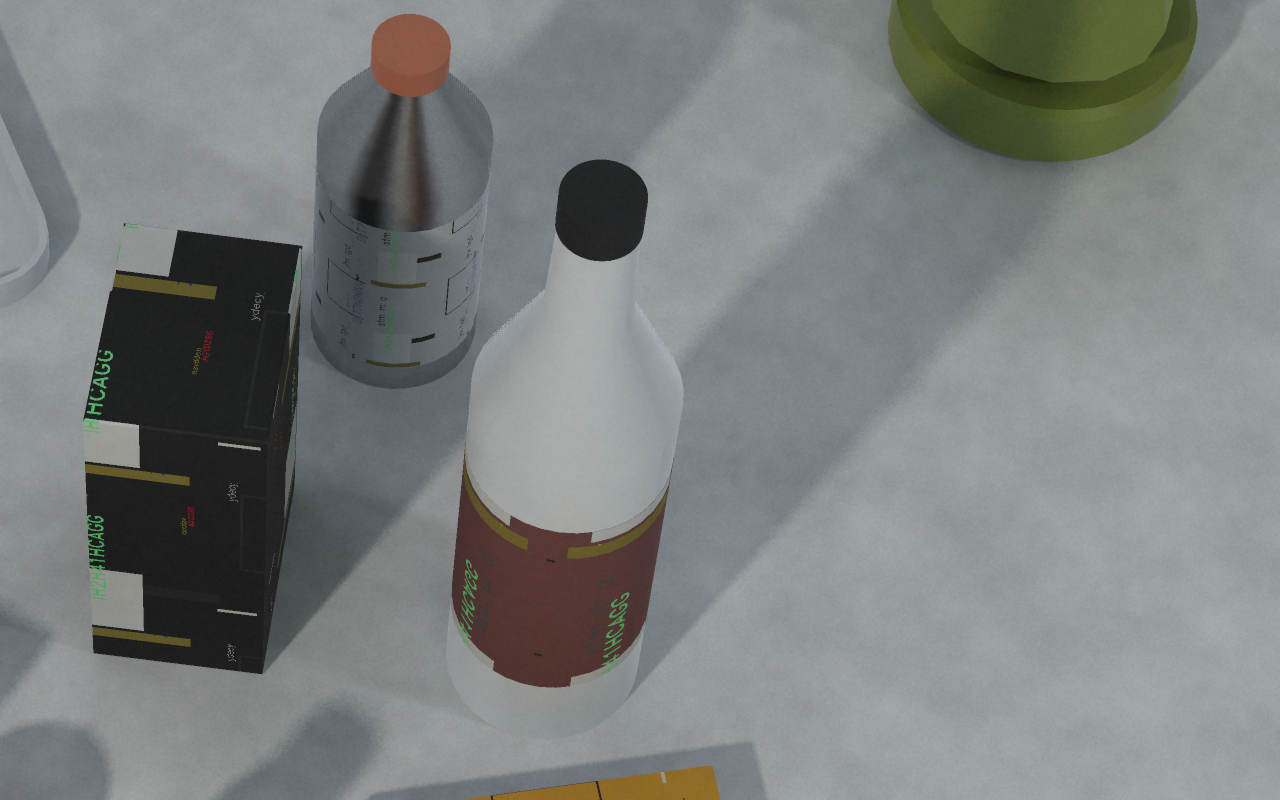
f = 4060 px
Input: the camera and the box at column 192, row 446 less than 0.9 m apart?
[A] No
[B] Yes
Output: [A] No
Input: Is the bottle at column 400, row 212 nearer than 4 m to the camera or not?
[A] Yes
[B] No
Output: [A] Yes
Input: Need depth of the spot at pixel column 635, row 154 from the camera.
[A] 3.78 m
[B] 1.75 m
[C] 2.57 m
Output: [B] 1.75 m
